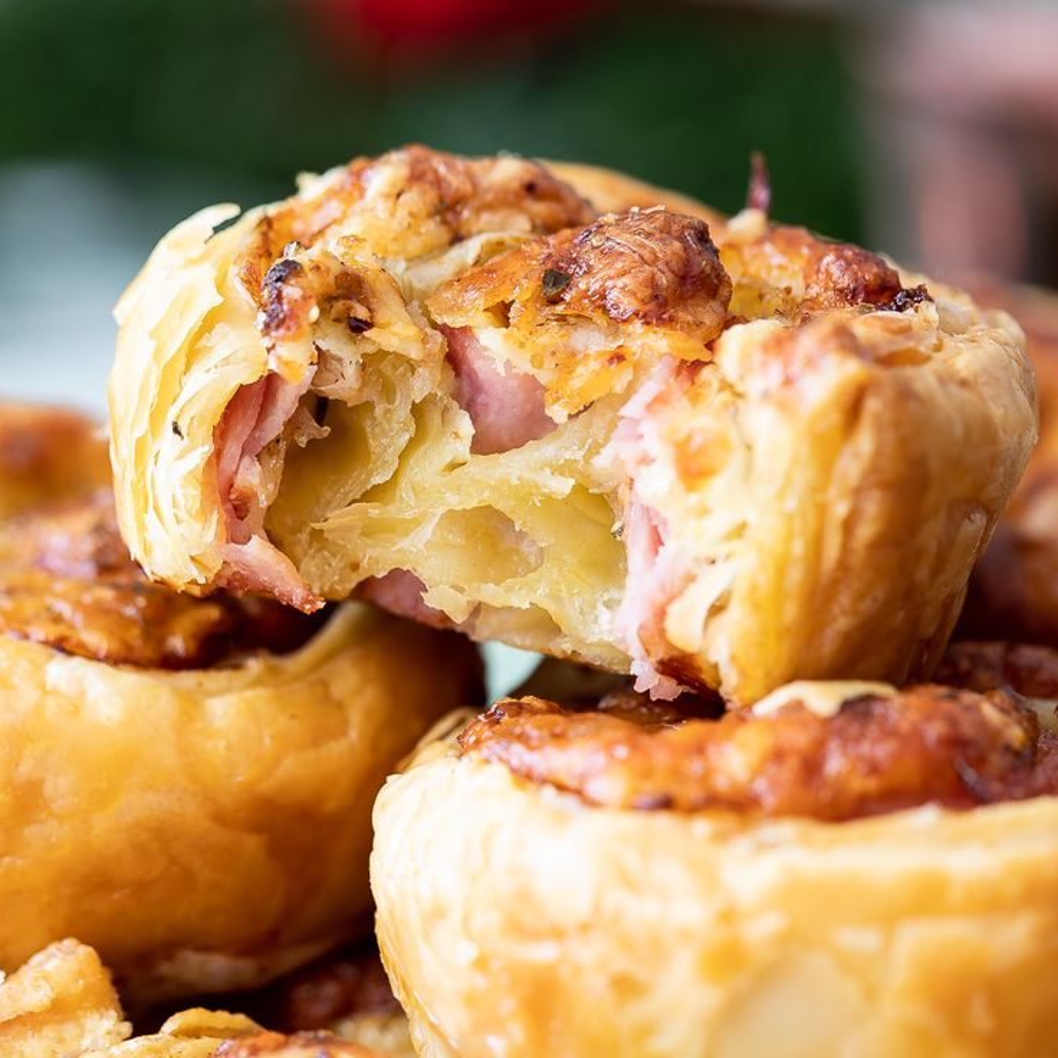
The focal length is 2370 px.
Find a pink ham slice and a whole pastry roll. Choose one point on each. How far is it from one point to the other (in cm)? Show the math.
Pink ham slice: pixel (245, 490), depth ≈ 19.0 cm
Whole pastry roll: pixel (564, 420), depth ≈ 18.7 cm
Difference across the image ≈ 2.6 cm
Depth difference = 19.0 − 18.7 = 0.3 cm
Distance = √(difference across the image² + depth difference²) = √(2.6² + 0.3²) = 2.6 cm
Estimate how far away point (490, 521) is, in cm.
19.7
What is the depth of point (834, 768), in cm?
16.6
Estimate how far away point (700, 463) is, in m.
0.18
